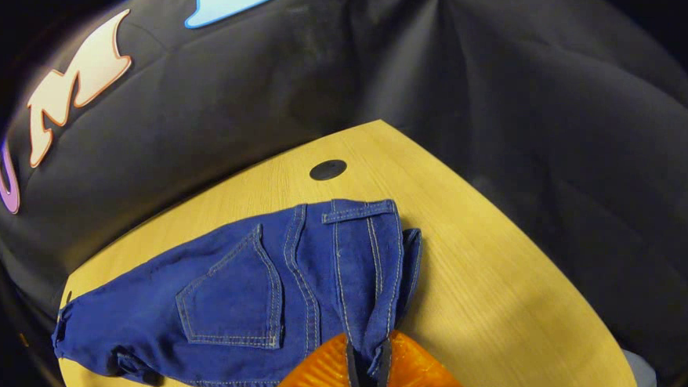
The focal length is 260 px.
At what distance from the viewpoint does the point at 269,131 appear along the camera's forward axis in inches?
17.44

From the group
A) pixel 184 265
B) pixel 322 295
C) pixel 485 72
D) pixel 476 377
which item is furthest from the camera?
pixel 485 72

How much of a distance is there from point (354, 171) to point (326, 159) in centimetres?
7.2

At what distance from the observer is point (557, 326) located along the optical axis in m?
0.118

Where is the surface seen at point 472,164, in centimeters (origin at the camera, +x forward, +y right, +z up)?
(62.5, 34.9, 10.3)

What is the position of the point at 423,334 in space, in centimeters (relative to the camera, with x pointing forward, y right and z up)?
(15.3, 5.9, -11.9)

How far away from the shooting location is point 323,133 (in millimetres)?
480

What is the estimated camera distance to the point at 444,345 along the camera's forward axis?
5.54 inches

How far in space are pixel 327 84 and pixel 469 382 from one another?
1.661 ft

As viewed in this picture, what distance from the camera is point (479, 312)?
156mm

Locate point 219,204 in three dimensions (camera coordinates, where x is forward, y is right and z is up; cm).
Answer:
(38.9, -21.0, -1.5)

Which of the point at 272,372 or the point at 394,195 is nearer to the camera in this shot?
the point at 272,372

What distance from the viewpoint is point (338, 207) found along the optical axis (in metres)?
0.253

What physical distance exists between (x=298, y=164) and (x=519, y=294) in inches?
14.72

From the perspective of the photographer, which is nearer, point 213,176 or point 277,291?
point 277,291

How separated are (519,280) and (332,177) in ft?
0.918

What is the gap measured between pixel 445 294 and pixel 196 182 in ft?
1.550

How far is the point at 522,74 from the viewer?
1.280ft

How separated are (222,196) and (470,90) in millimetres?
606

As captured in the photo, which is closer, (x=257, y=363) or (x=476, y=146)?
(x=257, y=363)

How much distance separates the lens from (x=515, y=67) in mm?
398

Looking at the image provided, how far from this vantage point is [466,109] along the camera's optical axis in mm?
544

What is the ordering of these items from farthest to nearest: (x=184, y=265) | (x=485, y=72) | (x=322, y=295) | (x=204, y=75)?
(x=485, y=72)
(x=204, y=75)
(x=184, y=265)
(x=322, y=295)
